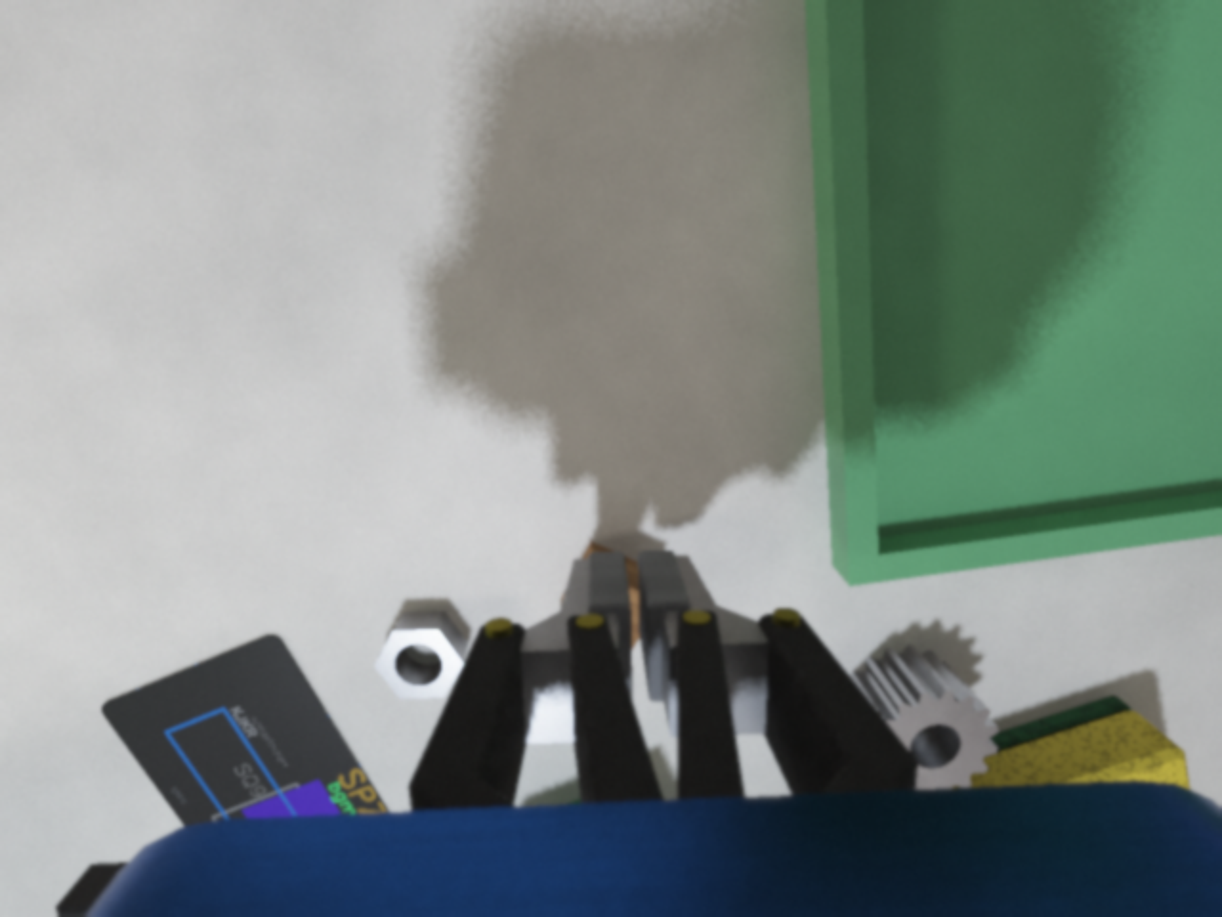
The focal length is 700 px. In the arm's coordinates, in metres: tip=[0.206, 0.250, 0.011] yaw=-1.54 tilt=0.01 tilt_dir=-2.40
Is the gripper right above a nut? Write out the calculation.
Nut: pixel (419, 673)
Going straight down, the gripper lands at: (623, 539)
Offset right in the image: about -0.055 m
Offset up in the image: about -0.033 m
Image right, in the arm's axes = (cos(yaw), sin(yaw)) = (cos(-1.54), sin(-1.54)) = (0.031, -1.000)
Image up, in the arm's axes = (-sin(yaw), cos(yaw)) = (1.000, 0.031)
Move = offset right * image right + offset up * image up = -0.055 * (0.031, -1.000) + (-0.033) * (1.000, 0.031) = (-0.035, 0.054) m
New position = tip + move = (0.206, 0.250) + (-0.035, 0.054) = (0.171, 0.304) m
Distance to move = sqrt((-0.035)^2 + 0.054^2) = 0.064 m
Lined up (within 0.02 m)? 0.064 >= 0.02, so no
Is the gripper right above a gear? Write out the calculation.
Gear: pixel (923, 702)
Going straight down, the gripper lands at: (623, 539)
Offset right in the image: about 0.072 m
Offset up in the image: about -0.037 m
Image right, in the arm's axes = (cos(yaw), sin(yaw)) = (cos(-1.54), sin(-1.54)) = (0.031, -1.000)
Image up, in the arm's axes = (-sin(yaw), cos(yaw)) = (1.000, 0.031)
Move = offset right * image right + offset up * image up = 0.072 * (0.031, -1.000) + (-0.037) * (1.000, 0.031) = (-0.035, -0.073) m
New position = tip + move = (0.206, 0.250) + (-0.035, -0.073) = (0.171, 0.177) m
Distance to move = sqrt((-0.035)^2 + (-0.073)^2) = 0.081 m
Lined up (within 0.02 m)? 0.081 >= 0.02, so no
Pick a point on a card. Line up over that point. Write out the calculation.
Card: pixel (241, 740)
Going straight down, the gripper lands at: (623, 539)
Offset right in the image: about -0.106 m
Offset up in the image: about -0.054 m
Image right, in the arm's axes = (cos(yaw), sin(yaw)) = (cos(-1.54), sin(-1.54)) = (0.031, -1.000)
Image up, in the arm's axes = (-sin(yaw), cos(yaw)) = (1.000, 0.031)
Move = offset right * image right + offset up * image up = -0.106 * (0.031, -1.000) + (-0.054) * (1.000, 0.031) = (-0.057, 0.104) m
New position = tip + move = (0.206, 0.250) + (-0.057, 0.104) = (0.149, 0.354) m
Distance to move = sqrt((-0.057)^2 + 0.104^2) = 0.119 m
Lined up to begin with (within 0.02 m)? 0.119 >= 0.02, so no
